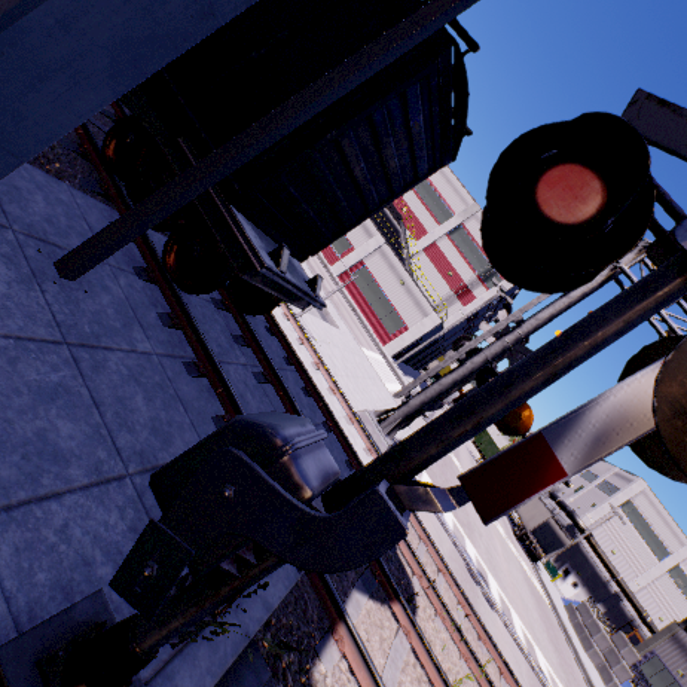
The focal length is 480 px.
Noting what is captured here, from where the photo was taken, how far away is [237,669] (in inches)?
163

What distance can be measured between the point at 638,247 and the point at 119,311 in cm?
1254

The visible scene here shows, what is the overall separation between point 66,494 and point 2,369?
0.97m

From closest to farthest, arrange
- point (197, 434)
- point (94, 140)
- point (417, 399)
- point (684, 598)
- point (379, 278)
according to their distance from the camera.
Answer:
1. point (197, 434)
2. point (94, 140)
3. point (417, 399)
4. point (379, 278)
5. point (684, 598)

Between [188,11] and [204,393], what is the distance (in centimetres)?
397

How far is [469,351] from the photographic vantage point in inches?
535

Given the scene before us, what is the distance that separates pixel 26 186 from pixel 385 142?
435 centimetres

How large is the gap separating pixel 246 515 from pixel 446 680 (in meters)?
6.43

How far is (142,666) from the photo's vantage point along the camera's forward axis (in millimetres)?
2629

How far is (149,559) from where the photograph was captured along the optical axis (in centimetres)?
227

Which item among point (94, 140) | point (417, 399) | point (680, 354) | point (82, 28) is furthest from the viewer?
point (417, 399)

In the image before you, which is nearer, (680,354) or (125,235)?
(680,354)

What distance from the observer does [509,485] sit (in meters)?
2.29

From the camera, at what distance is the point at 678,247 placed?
2.29 m

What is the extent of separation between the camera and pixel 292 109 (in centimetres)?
435

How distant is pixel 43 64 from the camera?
344 centimetres

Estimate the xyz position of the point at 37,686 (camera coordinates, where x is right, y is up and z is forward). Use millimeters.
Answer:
(-1411, -1581, 2513)

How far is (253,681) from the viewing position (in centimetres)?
422

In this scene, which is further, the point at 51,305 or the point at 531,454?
the point at 51,305

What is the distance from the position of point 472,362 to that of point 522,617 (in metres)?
12.7

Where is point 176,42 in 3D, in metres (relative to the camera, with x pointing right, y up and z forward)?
(-1.35, 2.46, 3.77)

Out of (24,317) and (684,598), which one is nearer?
(24,317)

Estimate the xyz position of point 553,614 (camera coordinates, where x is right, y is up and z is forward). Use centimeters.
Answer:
(1389, -1755, 3188)
